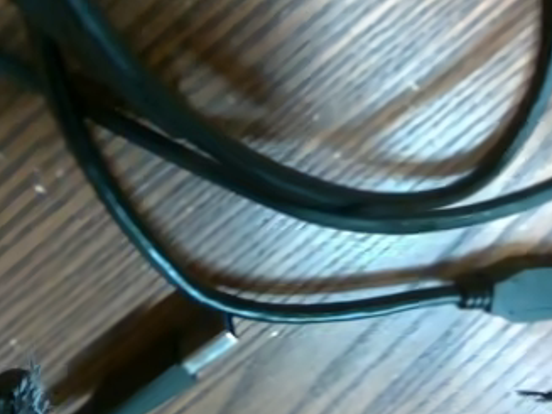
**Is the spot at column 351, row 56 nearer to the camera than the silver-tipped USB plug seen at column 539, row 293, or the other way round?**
spot at column 351, row 56

